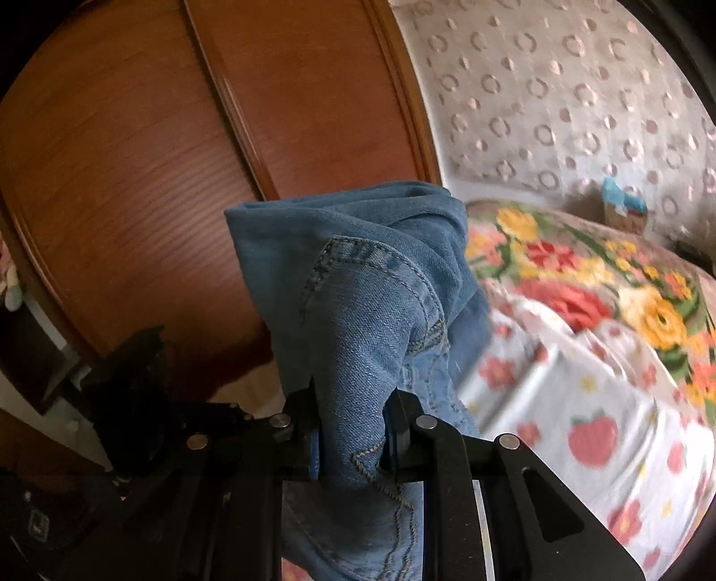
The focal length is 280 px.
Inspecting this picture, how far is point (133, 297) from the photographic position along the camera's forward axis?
57.3 cm

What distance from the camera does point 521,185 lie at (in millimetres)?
1524

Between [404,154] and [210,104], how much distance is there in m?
0.754

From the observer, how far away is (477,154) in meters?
1.632

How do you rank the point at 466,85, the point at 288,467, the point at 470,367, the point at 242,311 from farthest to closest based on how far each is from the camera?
the point at 466,85
the point at 242,311
the point at 470,367
the point at 288,467

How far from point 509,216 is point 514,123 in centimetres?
86.8

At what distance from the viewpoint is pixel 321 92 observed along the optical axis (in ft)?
2.257

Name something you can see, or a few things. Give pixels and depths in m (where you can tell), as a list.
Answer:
- apple-print sheet [582,425]
- wooden panel [134,179]: 0.482 m
- floral quilt [604,277]
- ring-patterned curtain [560,90]

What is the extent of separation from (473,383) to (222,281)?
698mm

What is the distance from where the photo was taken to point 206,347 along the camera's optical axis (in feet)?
2.517

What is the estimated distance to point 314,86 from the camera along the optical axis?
2.184ft

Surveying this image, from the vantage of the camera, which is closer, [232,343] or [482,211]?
[232,343]

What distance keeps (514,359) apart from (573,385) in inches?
3.82

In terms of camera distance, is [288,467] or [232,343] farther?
[232,343]

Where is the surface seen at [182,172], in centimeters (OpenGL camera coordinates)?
(-43.5, 32.0, -56.3)

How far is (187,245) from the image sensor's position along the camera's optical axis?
2.097 ft

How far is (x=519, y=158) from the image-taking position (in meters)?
1.409

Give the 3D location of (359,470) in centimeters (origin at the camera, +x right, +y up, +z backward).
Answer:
(0.3, -5.8, -7.8)
